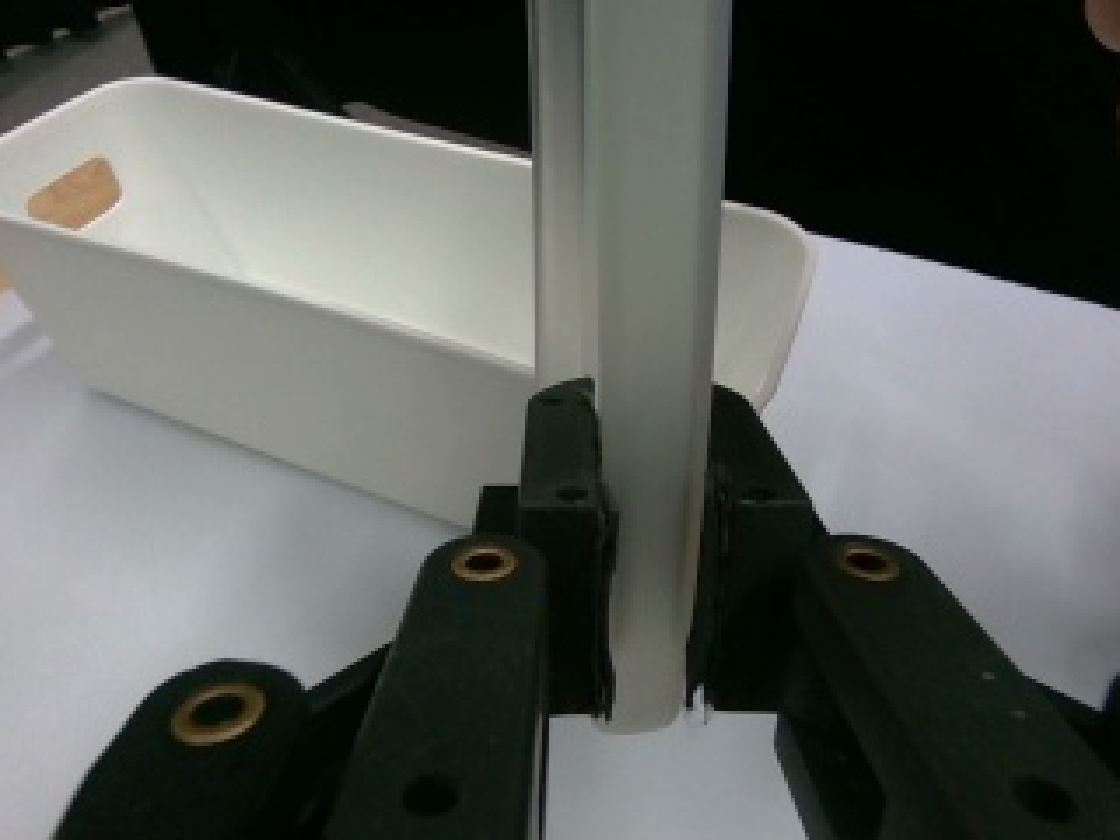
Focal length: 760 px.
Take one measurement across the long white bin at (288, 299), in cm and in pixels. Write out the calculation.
Real span ≈ 12.4 cm
Opposite edges: (205, 427), (277, 106)
Span in pixels = √((277 - 205)² + (427 - 106)²) = 329 px
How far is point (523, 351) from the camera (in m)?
0.310
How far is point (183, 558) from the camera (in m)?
0.261
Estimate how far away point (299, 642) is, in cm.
24.1
